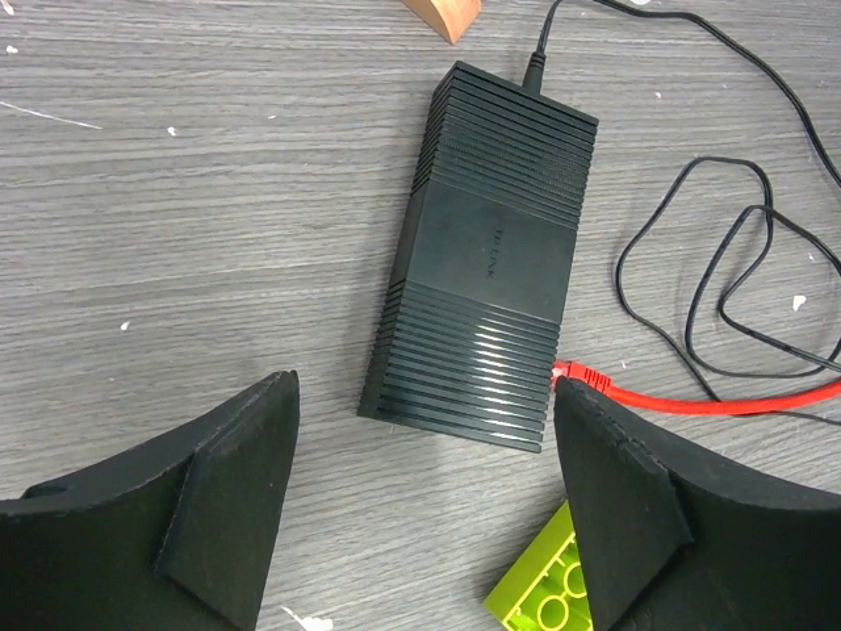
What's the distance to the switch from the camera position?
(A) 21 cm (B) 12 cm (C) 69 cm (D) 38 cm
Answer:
(A)
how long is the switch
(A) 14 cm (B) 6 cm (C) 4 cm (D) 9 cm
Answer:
(A)
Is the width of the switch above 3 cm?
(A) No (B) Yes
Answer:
(B)
